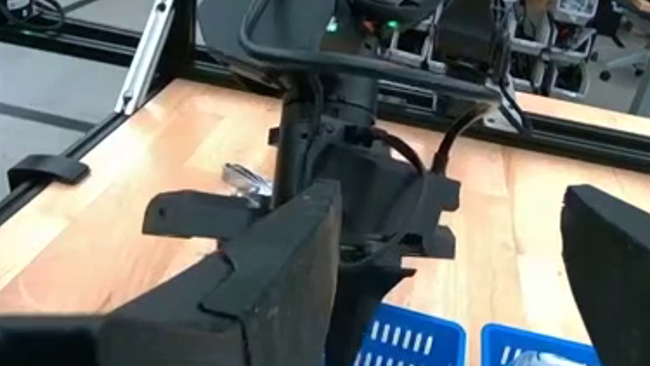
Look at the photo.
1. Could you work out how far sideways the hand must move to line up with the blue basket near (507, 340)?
right by 6.0 centimetres
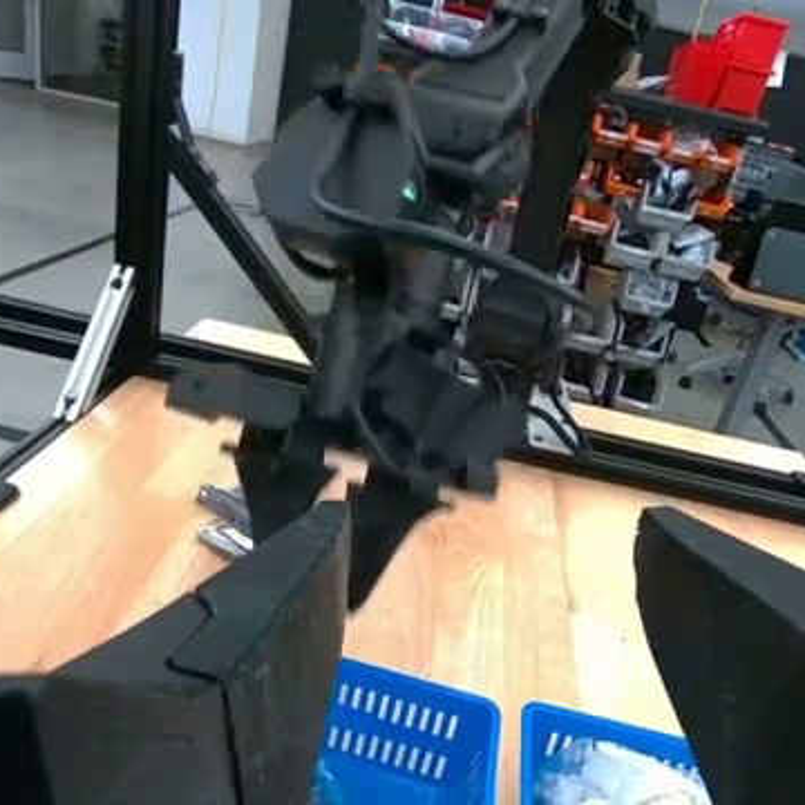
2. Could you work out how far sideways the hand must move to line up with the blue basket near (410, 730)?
left by 1.4 centimetres
